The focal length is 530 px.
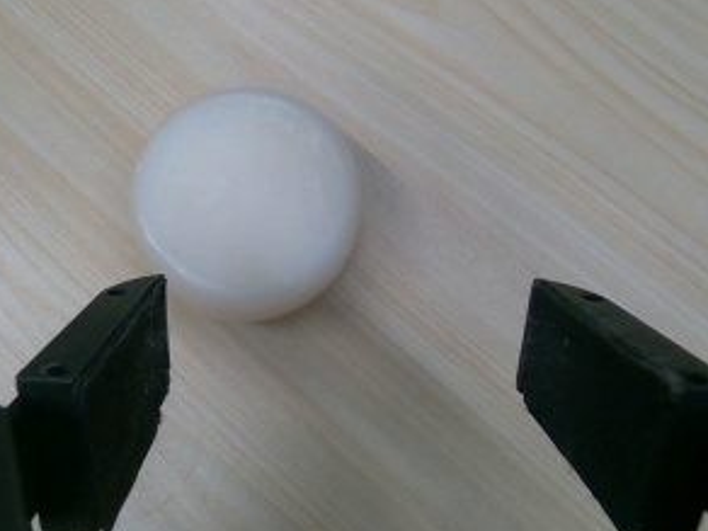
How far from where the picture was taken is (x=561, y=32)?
0.641 ft

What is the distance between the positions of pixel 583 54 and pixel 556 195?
53mm

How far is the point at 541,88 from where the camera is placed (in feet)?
0.63

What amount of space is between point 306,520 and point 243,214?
3.83 inches

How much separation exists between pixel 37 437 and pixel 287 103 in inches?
4.33

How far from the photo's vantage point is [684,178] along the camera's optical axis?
19.2cm

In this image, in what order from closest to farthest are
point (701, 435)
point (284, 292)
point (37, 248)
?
point (701, 435), point (284, 292), point (37, 248)

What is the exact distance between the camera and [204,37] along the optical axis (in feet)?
0.60

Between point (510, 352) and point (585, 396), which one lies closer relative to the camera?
point (585, 396)

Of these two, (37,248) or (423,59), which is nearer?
(37,248)

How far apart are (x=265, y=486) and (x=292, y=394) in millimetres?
30

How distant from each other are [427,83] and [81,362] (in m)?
0.16

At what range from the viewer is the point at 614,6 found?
0.652 feet

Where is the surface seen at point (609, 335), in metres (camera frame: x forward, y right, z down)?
(0.080, 0.036, 0.010)

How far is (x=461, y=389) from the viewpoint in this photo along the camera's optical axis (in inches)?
6.83

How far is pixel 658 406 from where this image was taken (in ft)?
0.23

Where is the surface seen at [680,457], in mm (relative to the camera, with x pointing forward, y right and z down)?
(71, 41, 24)

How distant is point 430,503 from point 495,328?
0.06 meters

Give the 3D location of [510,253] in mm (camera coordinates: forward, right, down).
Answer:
(182, 51, -4)

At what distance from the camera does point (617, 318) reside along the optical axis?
0.08 m

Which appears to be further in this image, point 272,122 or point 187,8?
point 187,8

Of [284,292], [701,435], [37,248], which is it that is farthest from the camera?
[37,248]

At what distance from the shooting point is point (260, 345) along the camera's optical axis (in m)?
0.17
